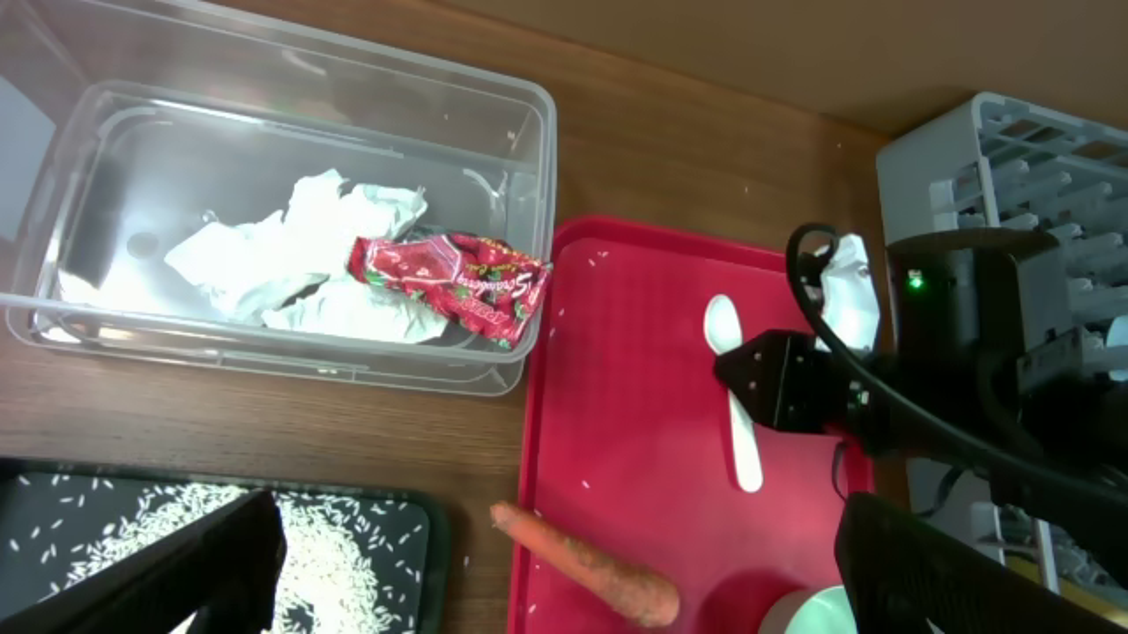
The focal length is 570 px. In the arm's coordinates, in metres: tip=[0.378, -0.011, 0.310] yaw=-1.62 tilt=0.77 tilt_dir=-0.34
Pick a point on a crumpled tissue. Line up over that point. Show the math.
Crumpled tissue: at (291, 265)
Where the gripper would land: (438, 486)
Gap right in the image ≈ -0.104 m
Gap up in the image ≈ 0.137 m
Image right, in the arm's axes = (cos(yaw), sin(yaw)) = (cos(-1.62), sin(-1.62)) = (-0.049, -0.999)
Image up, in the arm's axes = (-sin(yaw), cos(yaw)) = (0.999, -0.049)
Move = gap right × image right + gap up × image up = -0.104 × (-0.049, -0.999) + 0.137 × (0.999, -0.049) = (0.142, 0.097) m
Goal = tip + move = (0.378, -0.011) + (0.142, 0.097) = (0.520, 0.086) m
Length of the move = √(0.142² + 0.097²) = 0.172 m
Already lined up (within 0.02 m)? 0.172 ≥ 0.02, so no
